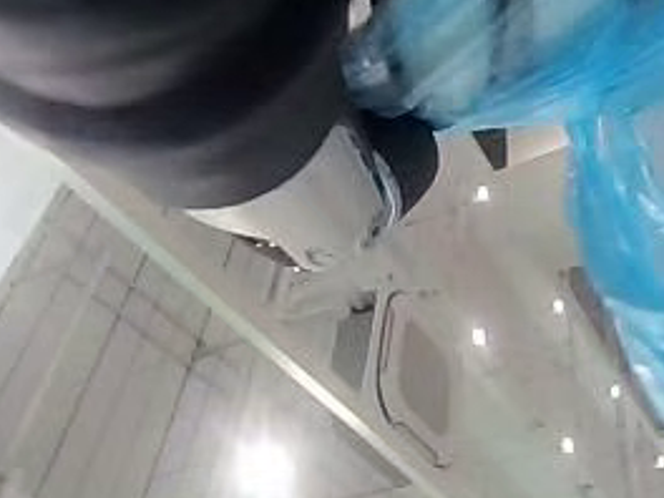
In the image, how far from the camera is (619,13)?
0.08 m

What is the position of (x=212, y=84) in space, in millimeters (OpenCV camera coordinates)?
(-9, -12, 57)

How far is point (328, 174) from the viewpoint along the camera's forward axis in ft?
0.28

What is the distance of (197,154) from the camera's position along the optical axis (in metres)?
0.07

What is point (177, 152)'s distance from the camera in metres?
0.07

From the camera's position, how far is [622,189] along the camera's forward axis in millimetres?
116

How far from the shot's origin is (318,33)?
6.1cm

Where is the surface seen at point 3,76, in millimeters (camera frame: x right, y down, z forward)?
(-24, -13, 59)

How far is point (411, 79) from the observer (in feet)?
0.31

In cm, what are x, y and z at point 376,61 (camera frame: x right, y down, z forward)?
(0.5, -2.4, 9.5)

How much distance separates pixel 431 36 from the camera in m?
0.09

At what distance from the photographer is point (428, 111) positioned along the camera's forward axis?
97 mm
